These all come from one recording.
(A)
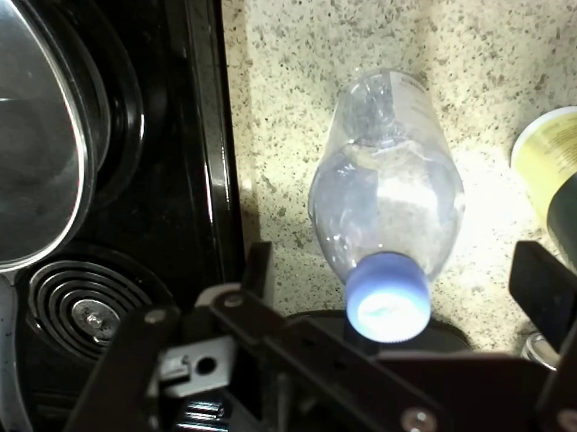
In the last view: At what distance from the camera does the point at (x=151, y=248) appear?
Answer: approx. 41.8cm
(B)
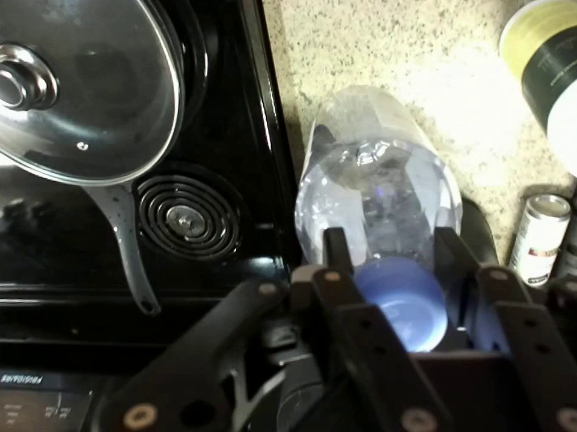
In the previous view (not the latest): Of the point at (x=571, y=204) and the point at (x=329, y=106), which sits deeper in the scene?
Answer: the point at (x=329, y=106)
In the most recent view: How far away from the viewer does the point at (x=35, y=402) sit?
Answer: approx. 60.3cm
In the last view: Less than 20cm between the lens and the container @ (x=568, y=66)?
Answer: no
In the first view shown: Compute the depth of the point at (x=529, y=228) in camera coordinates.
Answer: approx. 40.3cm
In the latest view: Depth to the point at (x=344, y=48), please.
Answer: approx. 48.4cm
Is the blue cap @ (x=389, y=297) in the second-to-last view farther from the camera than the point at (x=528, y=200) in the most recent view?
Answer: no
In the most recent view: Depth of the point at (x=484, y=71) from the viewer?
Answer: approx. 47.5cm
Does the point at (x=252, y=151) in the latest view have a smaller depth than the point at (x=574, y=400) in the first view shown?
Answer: no
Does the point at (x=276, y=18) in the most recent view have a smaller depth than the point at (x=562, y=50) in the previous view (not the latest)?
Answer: no
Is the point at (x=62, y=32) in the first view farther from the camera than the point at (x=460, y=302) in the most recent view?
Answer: yes
